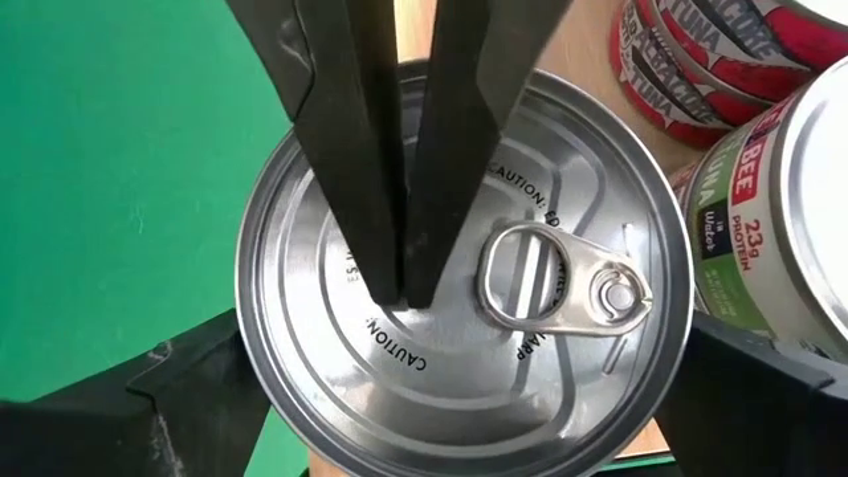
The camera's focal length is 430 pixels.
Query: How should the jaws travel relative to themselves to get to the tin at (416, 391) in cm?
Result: 1.2 cm to the left, then 0.1 cm down, then 2.9 cm back
